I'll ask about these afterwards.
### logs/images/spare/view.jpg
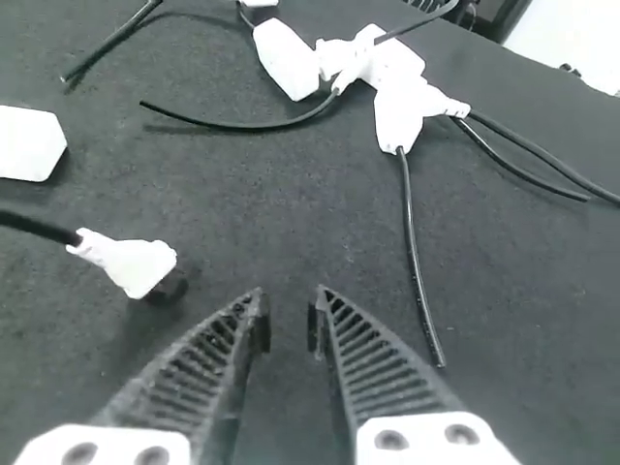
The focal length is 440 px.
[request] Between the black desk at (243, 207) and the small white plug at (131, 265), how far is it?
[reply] I'd say 7.0 cm.
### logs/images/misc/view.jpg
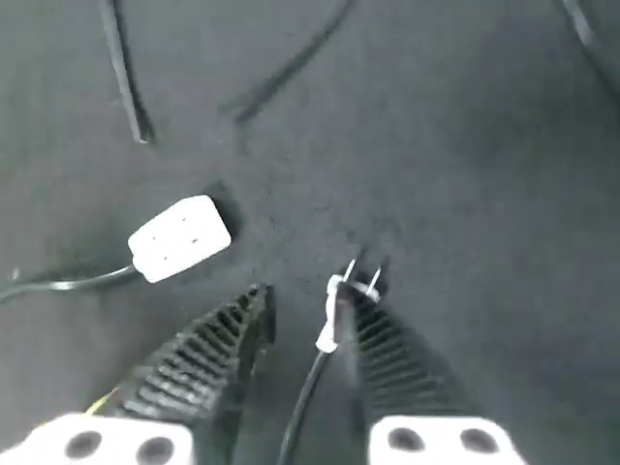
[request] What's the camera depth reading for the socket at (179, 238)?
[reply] Depth: 23.3 cm.
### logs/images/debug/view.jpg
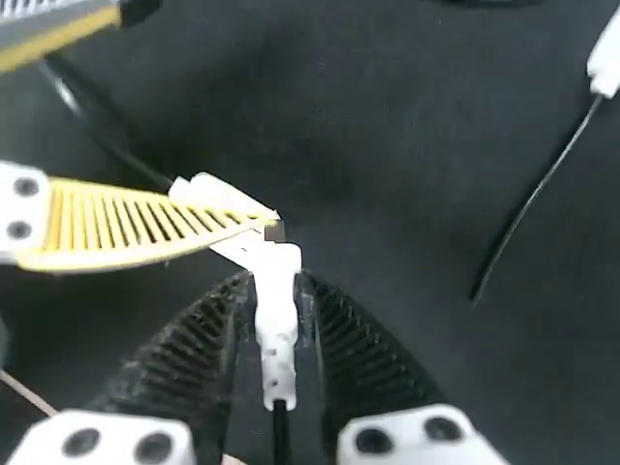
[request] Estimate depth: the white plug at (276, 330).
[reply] I'd say 12.4 cm.
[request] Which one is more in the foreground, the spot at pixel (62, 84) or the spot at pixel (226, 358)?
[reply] The spot at pixel (226, 358).
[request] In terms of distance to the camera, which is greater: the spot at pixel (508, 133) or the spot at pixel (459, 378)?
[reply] The spot at pixel (459, 378) sits farther back.
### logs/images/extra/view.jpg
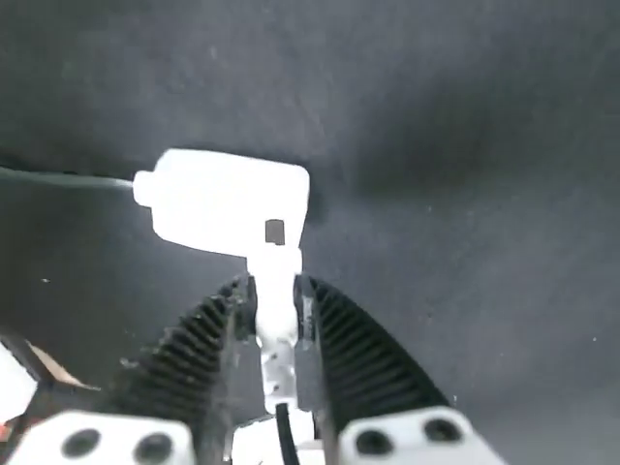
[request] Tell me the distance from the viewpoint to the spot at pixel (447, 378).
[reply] Its depth is about 22.9 cm.
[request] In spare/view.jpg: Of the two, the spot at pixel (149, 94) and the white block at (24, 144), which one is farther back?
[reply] The spot at pixel (149, 94) is the more distant one.
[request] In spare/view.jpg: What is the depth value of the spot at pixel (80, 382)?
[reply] It's about 16.3 cm away.
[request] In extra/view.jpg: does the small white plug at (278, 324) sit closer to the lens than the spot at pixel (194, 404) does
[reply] no
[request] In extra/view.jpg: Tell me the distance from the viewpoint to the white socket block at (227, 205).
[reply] 14.3 cm.
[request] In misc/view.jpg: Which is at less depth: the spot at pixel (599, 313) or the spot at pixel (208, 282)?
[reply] The spot at pixel (599, 313) is closer.
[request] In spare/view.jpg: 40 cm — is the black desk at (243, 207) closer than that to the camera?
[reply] yes
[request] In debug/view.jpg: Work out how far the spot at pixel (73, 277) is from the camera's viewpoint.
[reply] 24.7 cm, roughly.
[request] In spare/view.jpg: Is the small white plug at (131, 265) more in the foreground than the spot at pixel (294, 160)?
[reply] yes
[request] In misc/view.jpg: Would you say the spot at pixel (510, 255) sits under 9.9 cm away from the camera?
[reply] no
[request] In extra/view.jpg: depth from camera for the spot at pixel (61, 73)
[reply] The depth is 13.2 cm.
